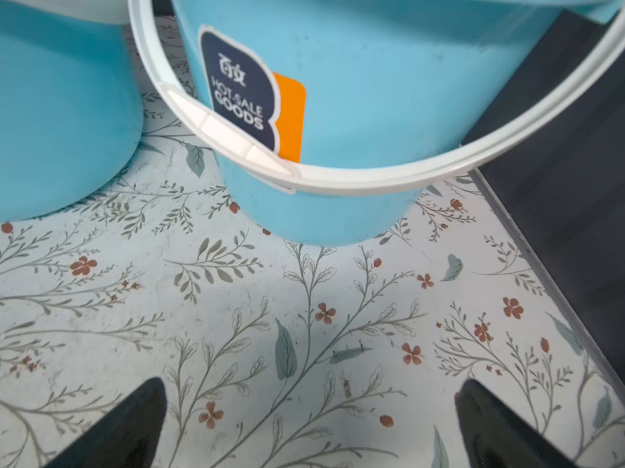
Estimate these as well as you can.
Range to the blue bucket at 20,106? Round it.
16 centimetres

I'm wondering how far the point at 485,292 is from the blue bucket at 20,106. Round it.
33 centimetres

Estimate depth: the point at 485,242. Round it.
27 centimetres

